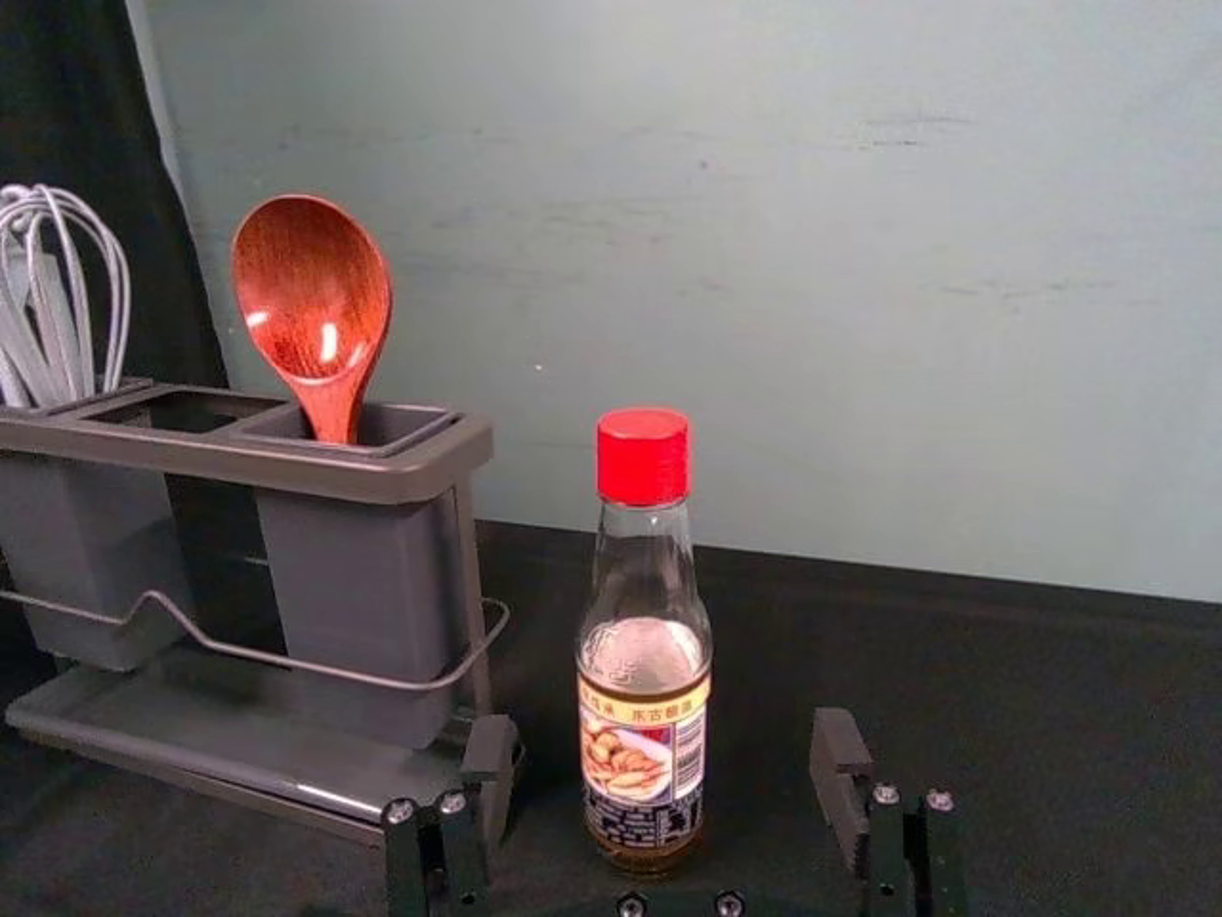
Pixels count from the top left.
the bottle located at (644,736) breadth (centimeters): 4
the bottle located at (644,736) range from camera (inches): 10
